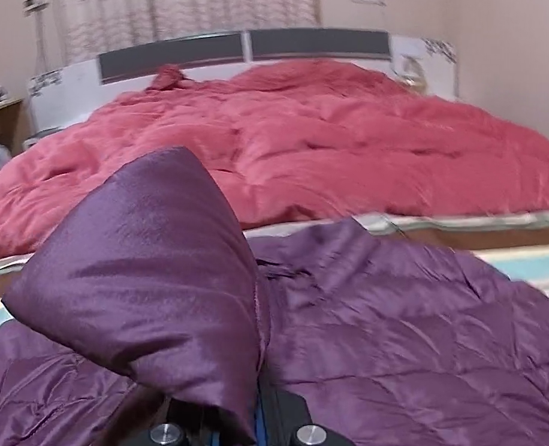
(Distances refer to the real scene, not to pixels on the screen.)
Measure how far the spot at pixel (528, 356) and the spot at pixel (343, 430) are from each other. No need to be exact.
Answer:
138mm
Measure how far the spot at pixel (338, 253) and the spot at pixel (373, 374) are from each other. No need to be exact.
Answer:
121mm
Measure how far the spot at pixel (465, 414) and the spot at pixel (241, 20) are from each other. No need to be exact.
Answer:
2317mm
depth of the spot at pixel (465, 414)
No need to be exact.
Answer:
156mm
